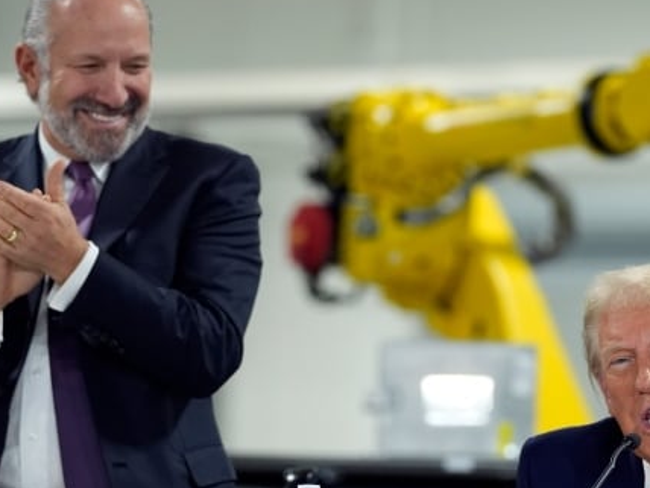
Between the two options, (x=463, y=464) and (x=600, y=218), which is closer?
(x=463, y=464)

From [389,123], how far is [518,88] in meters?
5.55

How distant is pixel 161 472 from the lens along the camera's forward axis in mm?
5647

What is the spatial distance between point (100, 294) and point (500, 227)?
11.7 m

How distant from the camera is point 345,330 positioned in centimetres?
2803

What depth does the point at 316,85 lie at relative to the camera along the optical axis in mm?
23202

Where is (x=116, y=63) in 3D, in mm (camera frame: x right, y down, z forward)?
(-283, -245, 5823)

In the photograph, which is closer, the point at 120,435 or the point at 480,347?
the point at 120,435

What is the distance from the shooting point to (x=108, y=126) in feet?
19.1

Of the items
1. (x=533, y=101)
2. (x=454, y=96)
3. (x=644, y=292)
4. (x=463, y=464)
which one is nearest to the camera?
(x=644, y=292)

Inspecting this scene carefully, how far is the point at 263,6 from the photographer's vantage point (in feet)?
84.2

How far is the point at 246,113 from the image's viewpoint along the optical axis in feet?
76.9

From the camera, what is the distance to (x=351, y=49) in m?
25.3

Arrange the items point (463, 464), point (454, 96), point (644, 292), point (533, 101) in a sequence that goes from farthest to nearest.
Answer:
point (454, 96), point (533, 101), point (463, 464), point (644, 292)

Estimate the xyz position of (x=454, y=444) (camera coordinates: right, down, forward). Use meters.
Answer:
(0.43, 0.66, 14.08)

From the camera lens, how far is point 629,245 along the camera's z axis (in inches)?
1033

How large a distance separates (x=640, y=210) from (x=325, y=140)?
8559mm

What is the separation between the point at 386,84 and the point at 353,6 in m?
2.10

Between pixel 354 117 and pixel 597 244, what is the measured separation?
9224mm

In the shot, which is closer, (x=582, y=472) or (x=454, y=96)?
(x=582, y=472)

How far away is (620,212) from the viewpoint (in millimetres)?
26139

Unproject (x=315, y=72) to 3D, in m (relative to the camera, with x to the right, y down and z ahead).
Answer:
(-0.05, -0.95, 23.65)

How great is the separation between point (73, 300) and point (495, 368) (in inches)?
346
